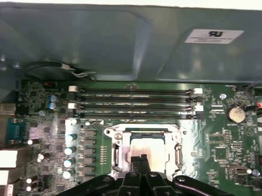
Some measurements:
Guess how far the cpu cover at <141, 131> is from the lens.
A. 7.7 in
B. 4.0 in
A. 7.7 in

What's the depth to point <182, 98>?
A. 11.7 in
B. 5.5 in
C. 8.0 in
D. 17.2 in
C. 8.0 in

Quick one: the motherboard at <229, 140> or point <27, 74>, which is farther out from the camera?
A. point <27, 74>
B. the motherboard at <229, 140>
B. the motherboard at <229, 140>

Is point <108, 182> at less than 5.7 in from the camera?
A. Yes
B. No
A. Yes

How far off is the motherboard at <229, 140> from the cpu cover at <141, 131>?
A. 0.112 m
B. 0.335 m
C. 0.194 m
A. 0.112 m

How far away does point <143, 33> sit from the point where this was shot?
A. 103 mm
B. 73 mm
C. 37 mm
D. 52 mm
A. 103 mm

